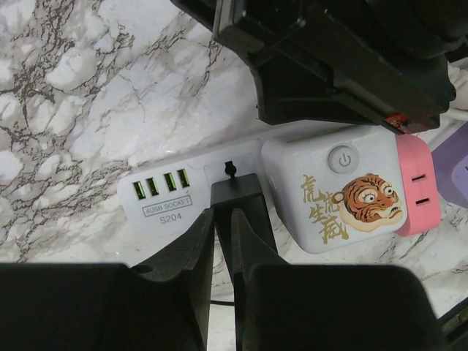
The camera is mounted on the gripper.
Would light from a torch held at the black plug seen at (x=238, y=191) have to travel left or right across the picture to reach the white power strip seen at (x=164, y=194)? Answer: left
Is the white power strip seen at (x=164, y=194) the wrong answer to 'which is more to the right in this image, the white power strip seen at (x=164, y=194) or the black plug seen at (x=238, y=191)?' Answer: yes
